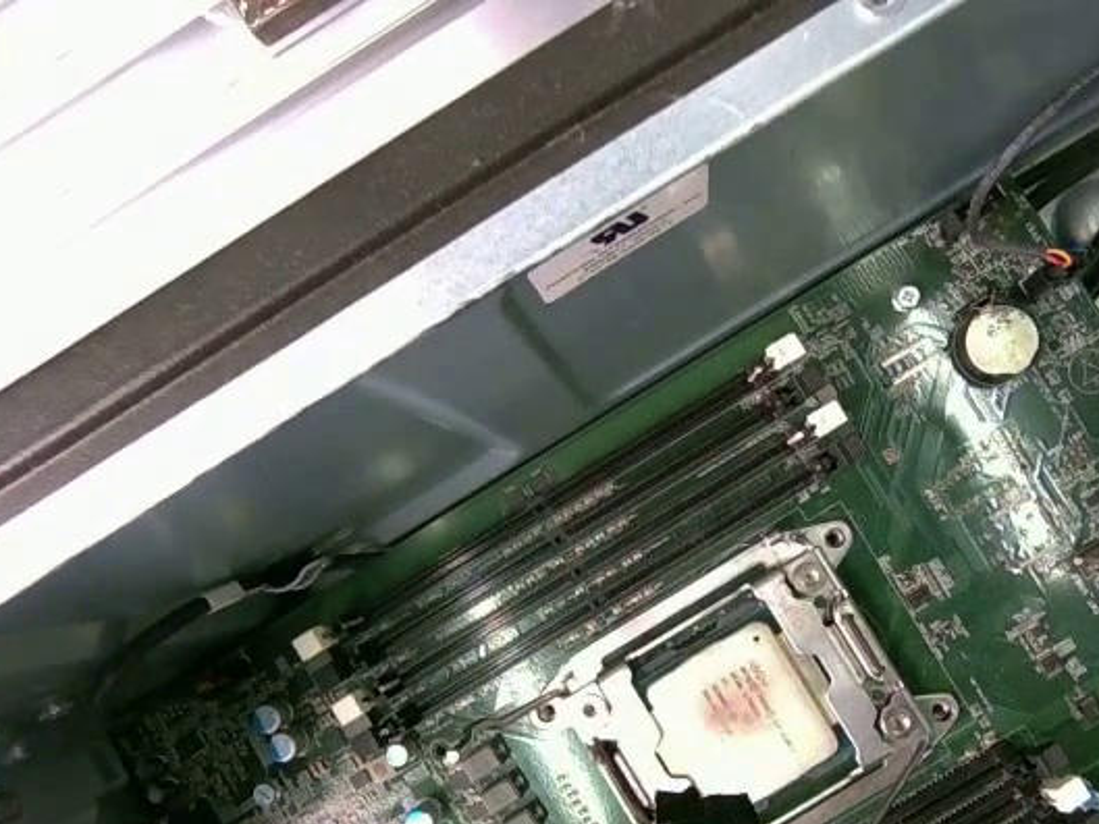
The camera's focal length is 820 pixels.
Of the two sideways gaps around the cover located at (840, 634), is the gap to the left border the smaller one?
1. yes
2. no
Answer: 2.
If the cover located at (840, 634) were slid sideways to the nearer side edge of the photo, which edge would it reach, left or right?
1. left
2. right
Answer: 2.
Which half of a non-mirrored copy of this photo contains the cpu located at (728, 717), left or right?
1. right
2. left
Answer: 1.
Rotate the picture 90 degrees clockwise: which edge, bottom or top, is the cpu located at (728, 717) now closer to?
1. bottom
2. top
Answer: 1.
